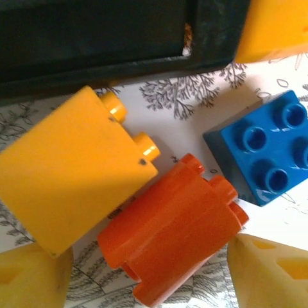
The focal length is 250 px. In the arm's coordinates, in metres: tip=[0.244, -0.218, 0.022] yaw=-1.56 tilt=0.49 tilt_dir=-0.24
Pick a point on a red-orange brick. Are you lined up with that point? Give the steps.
Red-orange brick: at (172, 237)
Where the gripper would land: (150, 245)
Offset right in the image: about 0.004 m
Offset up in the image: about 0.009 m
Image right, in the arm's axes = (cos(yaw), sin(yaw)) = (cos(-1.56), sin(-1.56)) = (0.011, -1.000)
Image up, in the arm's axes = (-sin(yaw), cos(yaw)) = (1.000, 0.011)
Move = offset right * image right + offset up * image up = 0.004 * (0.011, -1.000) + 0.009 * (1.000, 0.011) = (0.009, -0.004) m
Goal = tip + move = (0.244, -0.218) + (0.009, -0.004) = (0.253, -0.222) m
Distance to move = sqrt(0.009^2 + (-0.004)^2) = 0.010 m
Lined up (within 0.02 m)? 0.010 < 0.02, so yes
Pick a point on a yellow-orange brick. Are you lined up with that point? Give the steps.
Yellow-orange brick: at (66, 170)
Where the gripper would land: (150, 245)
Offset right in the image: about -0.026 m
Offset up in the image: about 0.030 m
Image right, in the arm's axes = (cos(yaw), sin(yaw)) = (cos(-1.56), sin(-1.56)) = (0.011, -1.000)
Image up, in the arm's axes = (-sin(yaw), cos(yaw)) = (1.000, 0.011)
Move = offset right * image right + offset up * image up = -0.026 * (0.011, -1.000) + 0.030 * (1.000, 0.011) = (0.030, 0.026) m
Goal = tip + move = (0.244, -0.218) + (0.030, 0.026) = (0.274, -0.192) m
Distance to move = sqrt(0.030^2 + 0.026^2) = 0.040 m
Lined up (within 0.02 m)? 0.040 >= 0.02, so no
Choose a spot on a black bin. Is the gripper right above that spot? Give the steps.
Black bin: at (66, 45)
Where the gripper would land: (150, 245)
Offset right in the image: about -0.024 m
Offset up in the image: about 0.062 m
Image right, in the arm's axes = (cos(yaw), sin(yaw)) = (cos(-1.56), sin(-1.56)) = (0.011, -1.000)
Image up, in the arm's axes = (-sin(yaw), cos(yaw)) = (1.000, 0.011)
Move = offset right * image right + offset up * image up = -0.024 * (0.011, -1.000) + 0.062 * (1.000, 0.011) = (0.062, 0.025) m
Goal = tip + move = (0.244, -0.218) + (0.062, 0.025) = (0.306, -0.193) m
Distance to move = sqrt(0.062^2 + 0.025^2) = 0.067 m
Lined up (within 0.02 m)? 0.067 >= 0.02, so no
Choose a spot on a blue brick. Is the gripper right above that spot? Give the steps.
Blue brick: at (268, 148)
Where the gripper would land: (150, 245)
Offset right in the image: about 0.040 m
Offset up in the image: about 0.037 m
Image right, in the arm's axes = (cos(yaw), sin(yaw)) = (cos(-1.56), sin(-1.56)) = (0.011, -1.000)
Image up, in the arm's axes = (-sin(yaw), cos(yaw)) = (1.000, 0.011)
Move = offset right * image right + offset up * image up = 0.040 * (0.011, -1.000) + 0.037 * (1.000, 0.011) = (0.037, -0.040) m
Goal = tip + move = (0.244, -0.218) + (0.037, -0.040) = (0.281, -0.258) m
Distance to move = sqrt(0.037^2 + (-0.040)^2) = 0.054 m
Lined up (within 0.02 m)? 0.054 >= 0.02, so no
